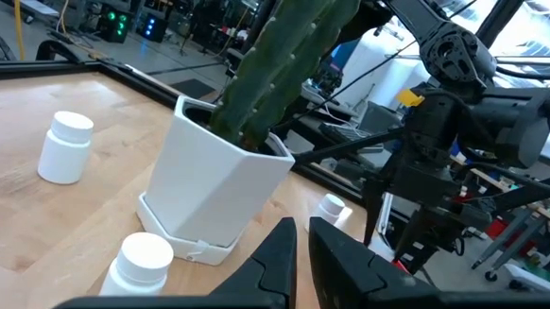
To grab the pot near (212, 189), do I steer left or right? Going by the photo, left.
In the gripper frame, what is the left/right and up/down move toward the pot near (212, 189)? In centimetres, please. You'd move 6.6 cm to the left and 5.6 cm down.
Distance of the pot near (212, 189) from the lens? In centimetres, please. Close to 28.4 cm.
